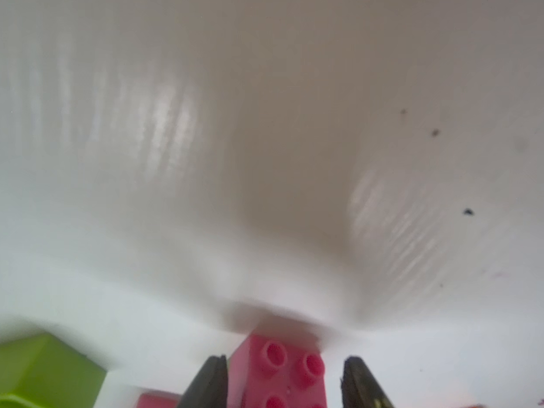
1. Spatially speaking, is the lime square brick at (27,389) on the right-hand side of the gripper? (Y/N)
N
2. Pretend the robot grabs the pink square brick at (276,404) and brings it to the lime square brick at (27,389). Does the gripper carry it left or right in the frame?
Left
